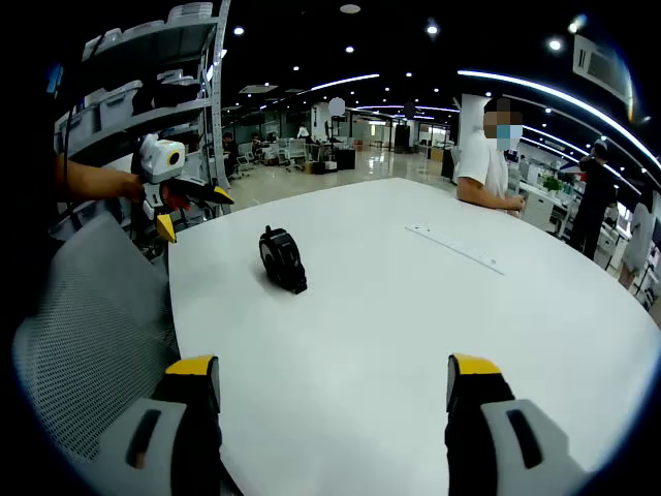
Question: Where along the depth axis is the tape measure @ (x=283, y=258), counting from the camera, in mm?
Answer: 336 mm

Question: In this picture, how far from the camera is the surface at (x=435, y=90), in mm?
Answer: 4023 mm

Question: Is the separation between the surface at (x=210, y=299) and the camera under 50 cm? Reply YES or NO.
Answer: YES

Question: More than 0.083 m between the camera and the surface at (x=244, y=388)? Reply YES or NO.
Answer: YES

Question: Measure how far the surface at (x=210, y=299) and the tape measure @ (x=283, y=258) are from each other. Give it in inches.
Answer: 5.9 in

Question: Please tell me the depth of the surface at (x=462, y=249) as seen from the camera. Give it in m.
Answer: 0.469 m

